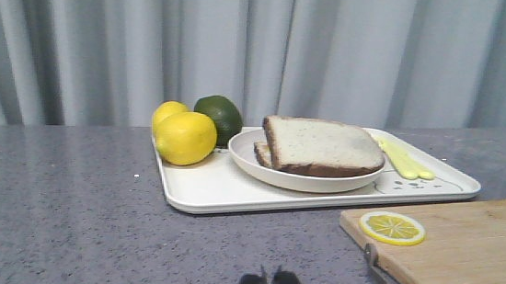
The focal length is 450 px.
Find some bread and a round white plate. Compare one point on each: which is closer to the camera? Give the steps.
Bread: pixel (306, 146), depth ≈ 51.9 cm
Round white plate: pixel (241, 144), depth ≈ 58.9 cm
Comparison: 51.9 < 58.9
Closer: bread
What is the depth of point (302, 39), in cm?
72.2
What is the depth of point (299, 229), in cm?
43.7
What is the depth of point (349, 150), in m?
0.53
